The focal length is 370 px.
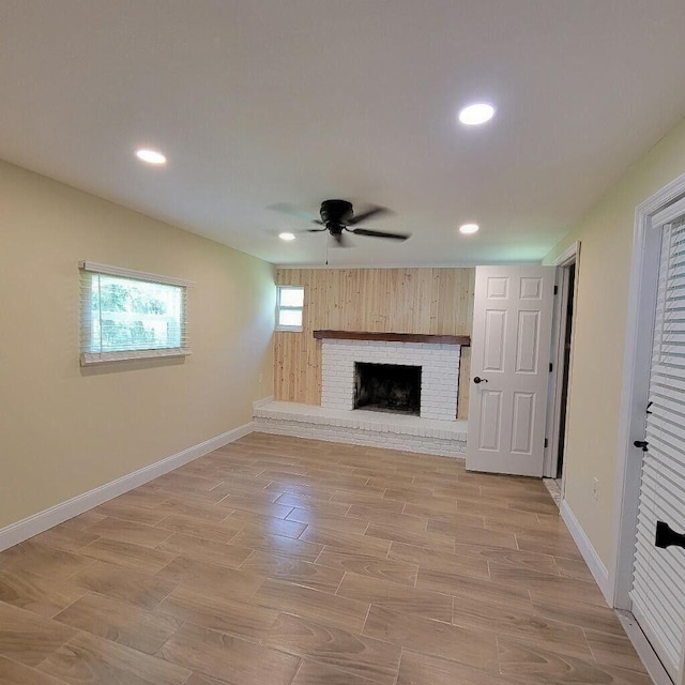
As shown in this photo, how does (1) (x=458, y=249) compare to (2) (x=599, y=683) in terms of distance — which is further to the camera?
(1) (x=458, y=249)

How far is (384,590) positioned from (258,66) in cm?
249

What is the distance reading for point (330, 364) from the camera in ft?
17.4

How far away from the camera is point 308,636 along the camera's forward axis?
1.70 m

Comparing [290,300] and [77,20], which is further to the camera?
[290,300]

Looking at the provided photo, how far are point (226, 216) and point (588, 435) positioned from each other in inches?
125

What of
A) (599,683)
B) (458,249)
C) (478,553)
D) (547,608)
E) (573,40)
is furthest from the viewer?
(458,249)

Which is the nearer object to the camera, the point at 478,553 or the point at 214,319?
the point at 478,553

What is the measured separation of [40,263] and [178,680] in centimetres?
245

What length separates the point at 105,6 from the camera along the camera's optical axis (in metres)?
1.07

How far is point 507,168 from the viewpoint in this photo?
1.99m

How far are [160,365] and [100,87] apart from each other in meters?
2.47

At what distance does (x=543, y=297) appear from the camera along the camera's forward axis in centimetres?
363

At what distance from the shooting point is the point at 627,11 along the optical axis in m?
1.02

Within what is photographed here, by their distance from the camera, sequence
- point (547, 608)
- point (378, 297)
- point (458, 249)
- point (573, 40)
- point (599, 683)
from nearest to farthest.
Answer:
point (573, 40) → point (599, 683) → point (547, 608) → point (458, 249) → point (378, 297)

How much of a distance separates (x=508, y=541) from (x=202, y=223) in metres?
3.53

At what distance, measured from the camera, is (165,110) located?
157 cm

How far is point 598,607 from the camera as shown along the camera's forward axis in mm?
1929

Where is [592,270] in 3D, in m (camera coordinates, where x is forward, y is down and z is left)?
(2.55, -0.50, -1.73)

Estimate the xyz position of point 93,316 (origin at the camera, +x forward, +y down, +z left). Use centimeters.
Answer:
(276, -20, 187)

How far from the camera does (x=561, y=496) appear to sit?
9.84 ft

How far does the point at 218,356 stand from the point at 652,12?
4.12 metres

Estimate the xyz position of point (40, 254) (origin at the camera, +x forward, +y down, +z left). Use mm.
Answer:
(2387, -573, 1960)
